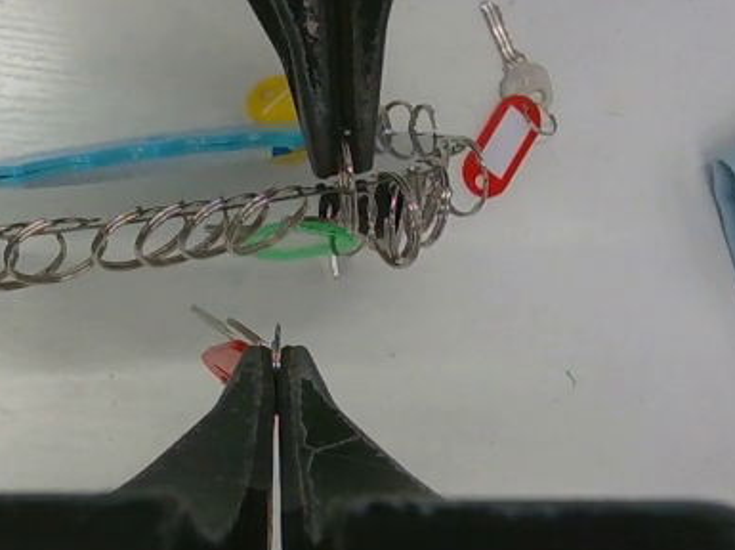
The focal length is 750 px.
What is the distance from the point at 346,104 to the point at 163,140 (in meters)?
0.130

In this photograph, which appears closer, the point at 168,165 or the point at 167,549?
the point at 167,549

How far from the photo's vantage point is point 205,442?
0.304 feet

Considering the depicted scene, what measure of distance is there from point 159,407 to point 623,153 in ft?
0.767

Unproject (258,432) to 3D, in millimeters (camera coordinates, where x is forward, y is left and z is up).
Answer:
(96, 14, -20)

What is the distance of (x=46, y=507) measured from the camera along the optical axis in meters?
0.033

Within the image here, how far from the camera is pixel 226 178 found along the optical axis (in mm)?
279

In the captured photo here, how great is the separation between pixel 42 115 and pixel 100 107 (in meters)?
0.020

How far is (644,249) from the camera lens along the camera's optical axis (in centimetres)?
35.6

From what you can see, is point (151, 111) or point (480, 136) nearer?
point (151, 111)

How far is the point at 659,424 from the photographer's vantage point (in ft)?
1.180

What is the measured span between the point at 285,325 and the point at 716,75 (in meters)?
0.245

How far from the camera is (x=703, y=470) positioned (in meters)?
0.370

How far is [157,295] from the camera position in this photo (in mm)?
269

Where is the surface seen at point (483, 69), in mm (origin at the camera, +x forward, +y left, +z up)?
(323, -49, 87)

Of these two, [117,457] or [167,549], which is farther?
[117,457]

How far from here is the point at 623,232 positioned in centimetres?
35.2

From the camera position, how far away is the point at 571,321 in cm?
34.0

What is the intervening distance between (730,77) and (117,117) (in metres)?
0.290

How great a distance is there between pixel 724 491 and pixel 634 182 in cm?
15.6

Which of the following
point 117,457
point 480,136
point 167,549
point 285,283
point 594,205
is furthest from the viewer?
point 594,205

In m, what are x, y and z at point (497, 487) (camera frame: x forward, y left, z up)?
(0.325, -0.055, -0.091)

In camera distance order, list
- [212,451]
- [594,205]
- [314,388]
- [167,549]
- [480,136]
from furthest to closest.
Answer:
[594,205] → [480,136] → [314,388] → [212,451] → [167,549]
